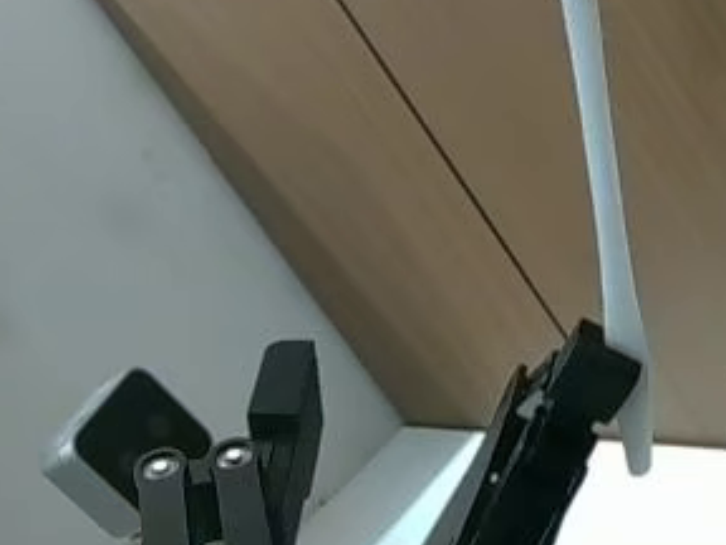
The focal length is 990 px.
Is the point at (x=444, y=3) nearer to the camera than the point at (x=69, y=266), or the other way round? point at (x=444, y=3)
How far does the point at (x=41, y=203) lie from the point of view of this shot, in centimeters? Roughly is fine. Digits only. 89
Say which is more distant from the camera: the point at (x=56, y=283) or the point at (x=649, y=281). point at (x=56, y=283)
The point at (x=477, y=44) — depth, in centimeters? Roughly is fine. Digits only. 58
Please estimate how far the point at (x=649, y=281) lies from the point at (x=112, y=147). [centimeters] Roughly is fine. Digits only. 53
